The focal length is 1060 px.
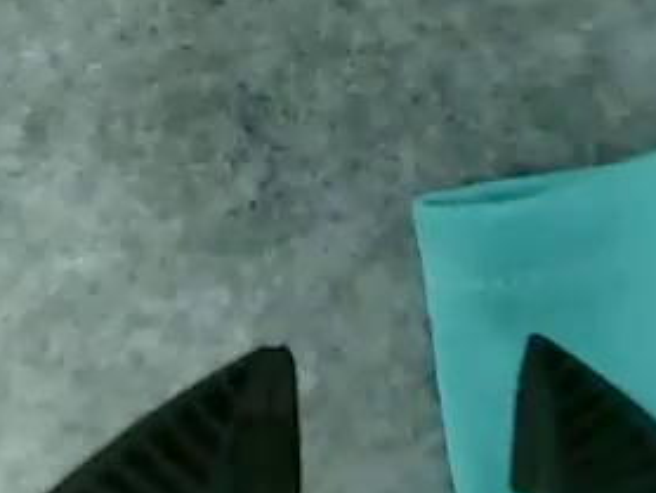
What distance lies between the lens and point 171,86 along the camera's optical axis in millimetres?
144

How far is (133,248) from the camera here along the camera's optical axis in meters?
0.15

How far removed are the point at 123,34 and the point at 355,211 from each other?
39 millimetres

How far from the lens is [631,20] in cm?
13.8

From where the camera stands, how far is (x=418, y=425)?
150 mm

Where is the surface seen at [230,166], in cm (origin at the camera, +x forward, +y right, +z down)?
(14.5, -1.3, -1.1)

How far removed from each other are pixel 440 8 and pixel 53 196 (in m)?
0.06

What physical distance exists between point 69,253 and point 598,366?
2.89 inches

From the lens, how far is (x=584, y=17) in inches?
5.45

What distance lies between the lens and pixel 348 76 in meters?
0.14

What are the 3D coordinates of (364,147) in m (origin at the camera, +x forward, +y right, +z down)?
(0.143, 0.005, -0.013)

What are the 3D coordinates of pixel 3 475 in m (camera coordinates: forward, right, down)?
(0.156, -0.046, 0.033)

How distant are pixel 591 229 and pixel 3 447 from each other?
0.288ft

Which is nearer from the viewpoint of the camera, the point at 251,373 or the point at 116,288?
the point at 251,373

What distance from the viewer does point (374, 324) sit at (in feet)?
0.48

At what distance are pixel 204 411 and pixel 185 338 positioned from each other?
3.2cm

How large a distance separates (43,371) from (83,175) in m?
0.03

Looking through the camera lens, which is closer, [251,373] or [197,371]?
[251,373]

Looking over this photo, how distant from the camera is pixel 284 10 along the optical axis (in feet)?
0.46

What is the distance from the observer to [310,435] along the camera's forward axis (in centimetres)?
15.1
